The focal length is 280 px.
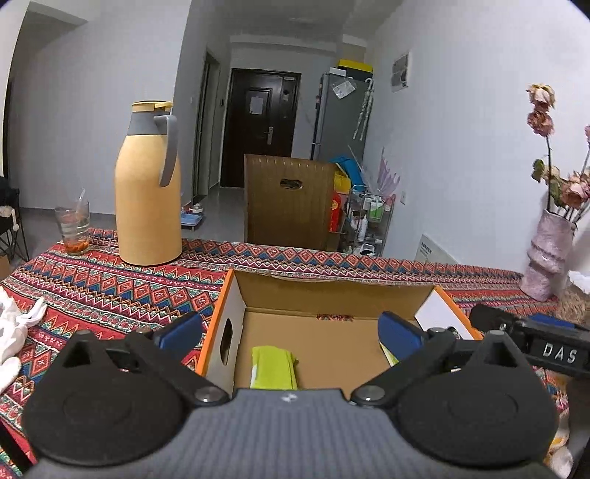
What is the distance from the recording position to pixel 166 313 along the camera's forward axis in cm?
36.6

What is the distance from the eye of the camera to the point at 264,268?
1.799ft

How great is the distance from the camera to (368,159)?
2.692 metres

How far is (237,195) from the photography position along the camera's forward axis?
13.828 feet

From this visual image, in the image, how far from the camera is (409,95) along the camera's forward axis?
173.7 cm

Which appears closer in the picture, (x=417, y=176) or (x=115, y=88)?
(x=417, y=176)

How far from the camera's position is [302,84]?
4.100m

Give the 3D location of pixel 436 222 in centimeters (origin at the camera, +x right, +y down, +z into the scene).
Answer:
(82.0, -13.3, 139.8)

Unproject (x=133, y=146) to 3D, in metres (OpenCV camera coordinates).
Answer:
(-0.281, -0.179, 0.412)

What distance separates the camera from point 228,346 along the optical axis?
0.953 ft

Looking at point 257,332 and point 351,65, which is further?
point 351,65

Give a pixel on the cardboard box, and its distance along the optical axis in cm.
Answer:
[332,291], 40.0 cm

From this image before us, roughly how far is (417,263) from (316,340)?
410 mm

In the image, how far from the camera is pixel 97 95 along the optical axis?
6.680 ft

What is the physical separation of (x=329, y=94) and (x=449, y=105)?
67.04 inches

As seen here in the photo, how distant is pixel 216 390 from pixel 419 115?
6.617 feet

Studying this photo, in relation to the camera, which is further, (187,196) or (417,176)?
(187,196)

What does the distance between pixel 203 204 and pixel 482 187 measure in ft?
10.822
